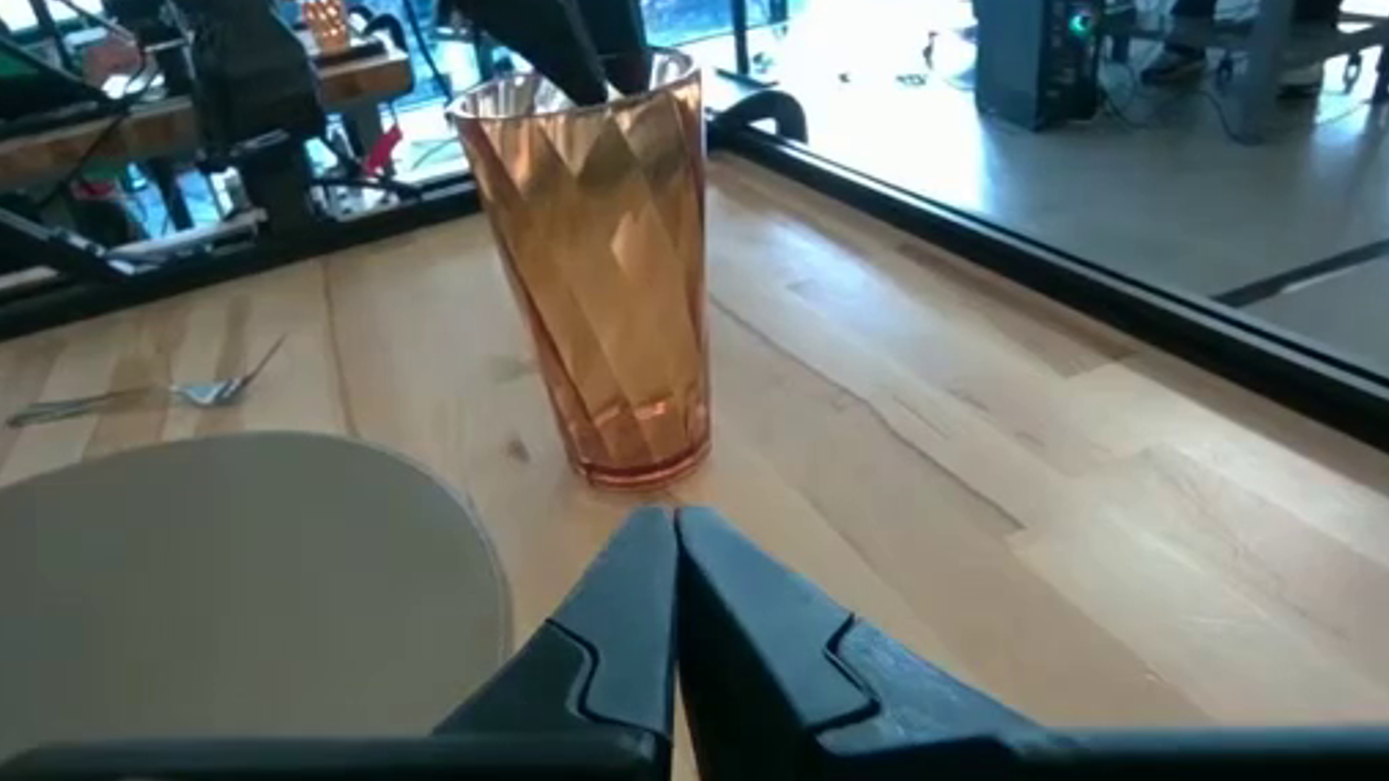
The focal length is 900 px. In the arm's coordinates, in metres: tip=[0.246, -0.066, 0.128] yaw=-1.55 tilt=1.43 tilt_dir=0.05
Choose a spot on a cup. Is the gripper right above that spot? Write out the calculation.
Cup: pixel (595, 272)
Where the gripper would land: below the picture
Offset right in the picture: about -0.022 m
Offset up in the picture: about 0.213 m
Picture right, in the arm's axes = (cos(yaw), sin(yaw)) = (cos(-1.55), sin(-1.55)) = (0.021, -1.000)
Picture up, in the arm's axes = (-sin(yaw), cos(yaw)) = (1.000, 0.021)
Move = offset right * picture right + offset up * picture up = -0.022 * (0.021, -1.000) + 0.213 * (1.000, 0.021) = (0.213, 0.026) m
New position = tip + move = (0.246, -0.066) + (0.213, 0.026) = (0.459, -0.040) m
Length of the move = sqrt(0.213^2 + 0.026^2) = 0.215 m
Lined up (within 0.02 m)? 0.215 >= 0.02, so no
